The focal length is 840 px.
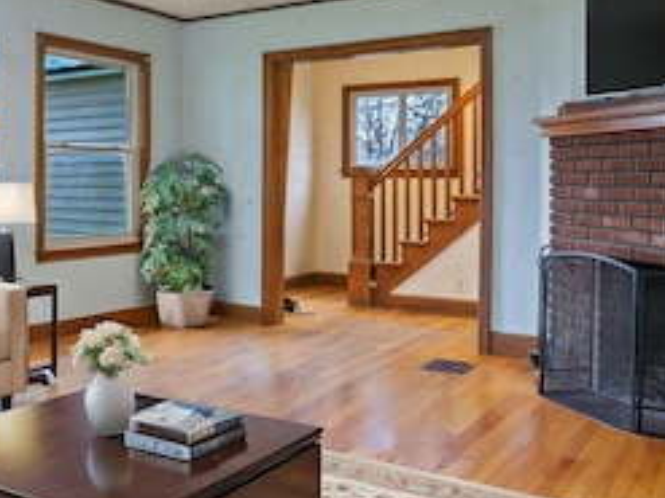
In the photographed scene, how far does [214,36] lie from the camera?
22.9 ft

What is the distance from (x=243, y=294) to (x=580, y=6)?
330 cm

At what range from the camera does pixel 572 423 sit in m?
4.51

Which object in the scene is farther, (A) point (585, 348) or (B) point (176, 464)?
(A) point (585, 348)

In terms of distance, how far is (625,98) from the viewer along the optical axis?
491 centimetres

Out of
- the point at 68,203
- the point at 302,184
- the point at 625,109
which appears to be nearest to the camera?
the point at 625,109

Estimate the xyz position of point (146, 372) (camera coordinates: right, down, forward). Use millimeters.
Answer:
(-1142, 757, 5099)

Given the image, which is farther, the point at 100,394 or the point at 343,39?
the point at 343,39

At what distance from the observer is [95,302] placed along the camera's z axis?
6.22m

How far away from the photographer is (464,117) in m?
8.37

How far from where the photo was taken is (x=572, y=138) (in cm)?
534

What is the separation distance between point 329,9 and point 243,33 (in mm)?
788

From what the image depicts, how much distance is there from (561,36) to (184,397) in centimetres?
321

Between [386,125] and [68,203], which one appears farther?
[386,125]

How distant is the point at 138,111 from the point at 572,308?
3502 millimetres

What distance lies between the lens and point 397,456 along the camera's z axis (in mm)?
3830

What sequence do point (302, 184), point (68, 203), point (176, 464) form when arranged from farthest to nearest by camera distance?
1. point (302, 184)
2. point (68, 203)
3. point (176, 464)

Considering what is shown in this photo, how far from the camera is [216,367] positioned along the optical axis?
5.32 meters

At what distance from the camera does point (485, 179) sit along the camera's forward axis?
6.08 metres

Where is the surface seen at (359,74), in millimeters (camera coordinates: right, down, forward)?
(254, -1914, 9314)

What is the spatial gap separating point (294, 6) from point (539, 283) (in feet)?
9.17

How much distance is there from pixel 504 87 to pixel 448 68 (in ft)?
10.1

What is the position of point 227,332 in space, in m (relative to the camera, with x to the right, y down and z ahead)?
(-0.83, 0.64, 6.52)
